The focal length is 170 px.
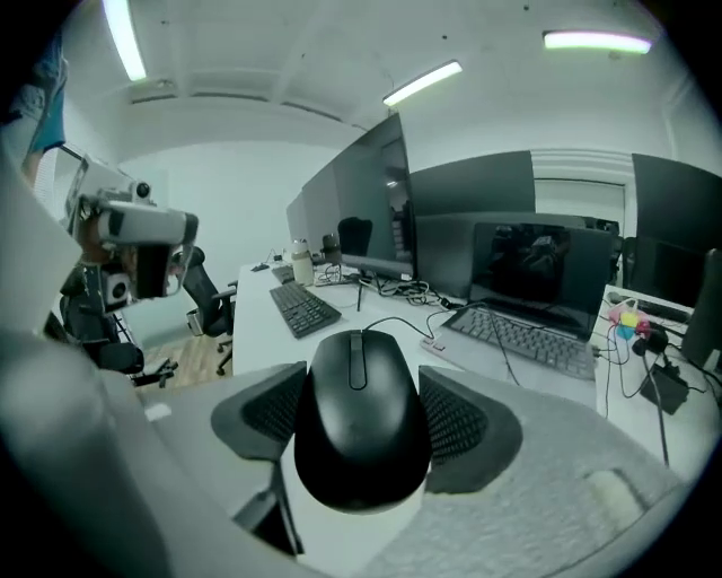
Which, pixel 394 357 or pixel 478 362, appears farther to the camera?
pixel 478 362

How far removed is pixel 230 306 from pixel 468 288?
54.45 inches

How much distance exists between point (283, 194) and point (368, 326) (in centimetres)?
260.9

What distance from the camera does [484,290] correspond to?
0.377m

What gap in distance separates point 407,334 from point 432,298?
0.199 meters

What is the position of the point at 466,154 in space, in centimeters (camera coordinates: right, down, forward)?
(174.4, -214.1, 212.5)

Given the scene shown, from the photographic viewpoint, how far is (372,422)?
0.062 m

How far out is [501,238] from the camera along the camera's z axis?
32.1cm

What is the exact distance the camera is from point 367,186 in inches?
15.41

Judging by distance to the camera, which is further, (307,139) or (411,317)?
(307,139)

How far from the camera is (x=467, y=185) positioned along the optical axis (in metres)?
0.491

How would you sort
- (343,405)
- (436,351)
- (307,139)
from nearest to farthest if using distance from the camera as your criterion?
(343,405), (436,351), (307,139)

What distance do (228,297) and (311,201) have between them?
89.7 cm

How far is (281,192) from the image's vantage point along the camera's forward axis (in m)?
2.214

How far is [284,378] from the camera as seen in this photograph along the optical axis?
67mm

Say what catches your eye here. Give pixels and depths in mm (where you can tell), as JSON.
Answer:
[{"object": "black wired computer mouse", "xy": [361, 421], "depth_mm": 62}, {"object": "thin cable", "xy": [394, 318]}]

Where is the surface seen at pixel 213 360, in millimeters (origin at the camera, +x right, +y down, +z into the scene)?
(-1454, 758, 1305)

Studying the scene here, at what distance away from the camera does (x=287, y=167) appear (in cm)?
219.2
